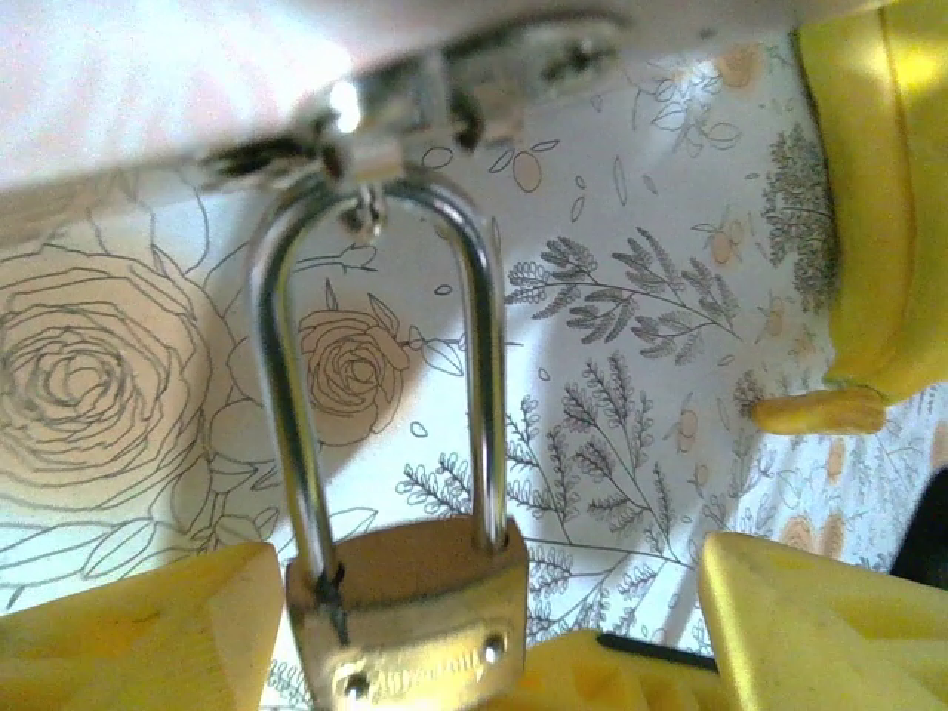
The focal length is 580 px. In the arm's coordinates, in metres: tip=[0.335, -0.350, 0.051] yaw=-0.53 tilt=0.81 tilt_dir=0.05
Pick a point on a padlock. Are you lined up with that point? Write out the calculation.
Padlock: pixel (409, 615)
Where the gripper would land if lowered straight down: (490, 567)
Error right in the picture: about -0.018 m
Error up in the picture: about -0.001 m
Picture right, in the arm's axes = (cos(yaw), sin(yaw)) = (cos(-0.53), sin(-0.53)) = (0.863, -0.506)
Picture up, in the arm's axes = (-sin(yaw), cos(yaw)) = (0.506, 0.863)
Move = error right * picture right + error up * picture up = -0.018 * (0.863, -0.506) + (-0.001) * (0.506, 0.863) = (-0.016, 0.008) m
New position = tip + move = (0.335, -0.350) + (-0.016, 0.008) = (0.319, -0.342) m
Length of the move = sqrt((-0.016)^2 + 0.008^2) = 0.018 m
Lined up (within 0.02 m)? 0.018 < 0.02, so yes
